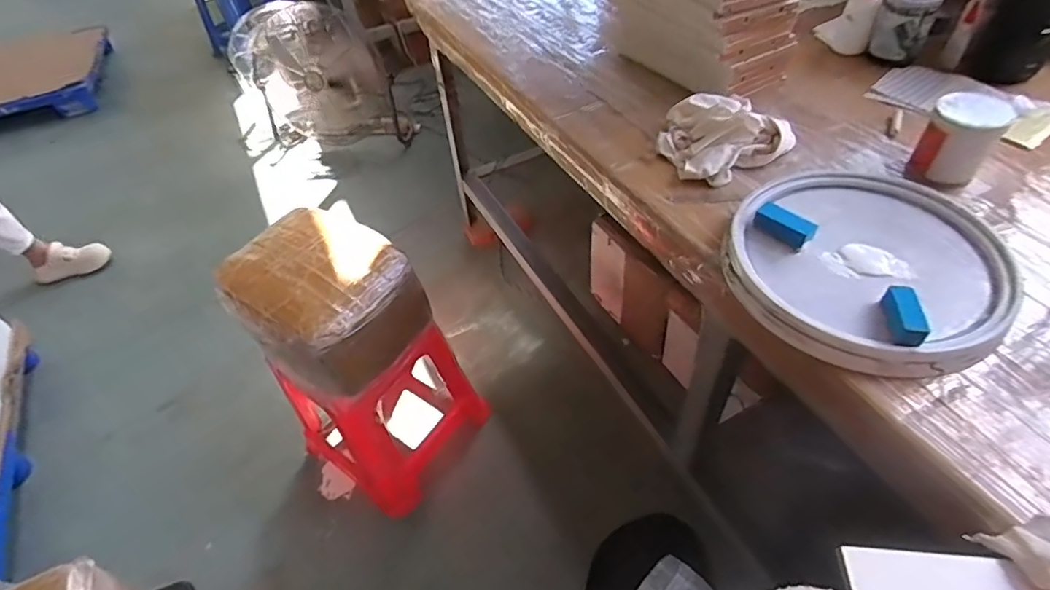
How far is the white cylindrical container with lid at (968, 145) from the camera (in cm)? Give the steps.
Edge pixels: (983, 93), (940, 186)
Actual span ≈ 14.0 cm
Span in pixels = √((983 - 940)² + (186 - 93)²) = 102 px
Focal length ≈ 530 px
Depth = focal length × actual span / span in pixels = 530 × 14.0 / 102 = 72.7 cm
